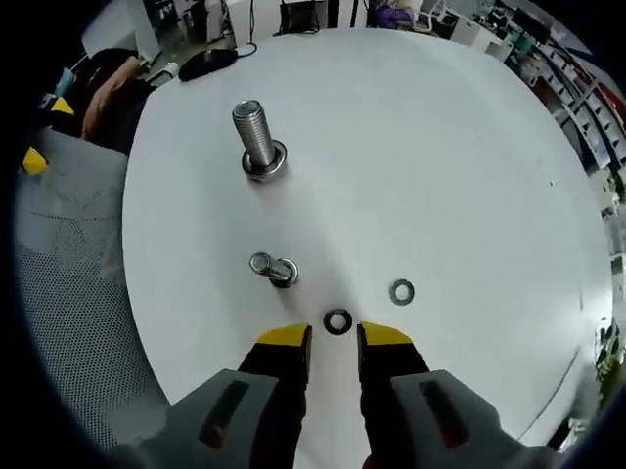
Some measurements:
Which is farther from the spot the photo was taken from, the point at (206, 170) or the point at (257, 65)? The point at (257, 65).
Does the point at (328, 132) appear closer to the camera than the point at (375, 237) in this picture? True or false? False.
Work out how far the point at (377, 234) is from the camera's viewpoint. 15.8 cm.
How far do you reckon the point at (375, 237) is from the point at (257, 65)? 30.6 cm.
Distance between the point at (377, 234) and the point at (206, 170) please 16.7 cm.
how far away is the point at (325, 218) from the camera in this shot 15.9 cm.
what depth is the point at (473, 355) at 13.2 cm.
